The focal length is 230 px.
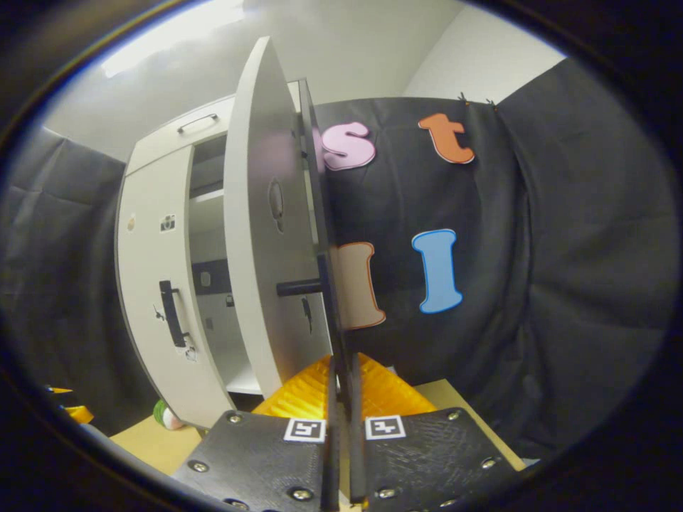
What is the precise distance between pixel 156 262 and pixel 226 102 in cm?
45.1

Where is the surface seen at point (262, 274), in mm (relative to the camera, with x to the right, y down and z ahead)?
(-47, 12, 129)

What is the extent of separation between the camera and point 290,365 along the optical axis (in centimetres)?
13.8

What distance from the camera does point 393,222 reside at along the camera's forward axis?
2.412 feet

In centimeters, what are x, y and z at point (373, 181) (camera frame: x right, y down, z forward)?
(11.0, -29.3, 74.9)

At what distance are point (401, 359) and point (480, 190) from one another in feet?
2.517

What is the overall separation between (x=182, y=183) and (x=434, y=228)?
74.0 centimetres

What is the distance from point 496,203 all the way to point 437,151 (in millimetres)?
315

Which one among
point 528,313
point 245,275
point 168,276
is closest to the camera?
point 245,275

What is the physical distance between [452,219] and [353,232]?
0.349 m

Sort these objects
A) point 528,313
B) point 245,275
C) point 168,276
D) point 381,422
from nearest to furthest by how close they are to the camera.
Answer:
point 381,422, point 245,275, point 168,276, point 528,313

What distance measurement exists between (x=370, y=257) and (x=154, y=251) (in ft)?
2.014

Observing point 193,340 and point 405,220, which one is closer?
point 193,340

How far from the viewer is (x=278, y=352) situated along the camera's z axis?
0.125 m

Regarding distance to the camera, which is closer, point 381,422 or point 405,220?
point 381,422

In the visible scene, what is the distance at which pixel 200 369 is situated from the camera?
342 millimetres

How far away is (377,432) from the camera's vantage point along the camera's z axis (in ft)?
0.191

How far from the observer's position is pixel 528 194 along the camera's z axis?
0.651 meters

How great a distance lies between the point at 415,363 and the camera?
28.58 inches

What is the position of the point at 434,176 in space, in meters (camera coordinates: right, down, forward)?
(0.332, -0.325, 0.726)

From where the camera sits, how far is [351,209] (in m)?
0.750

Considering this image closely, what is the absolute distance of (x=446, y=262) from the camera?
708 millimetres

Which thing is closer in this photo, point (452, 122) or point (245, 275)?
point (245, 275)
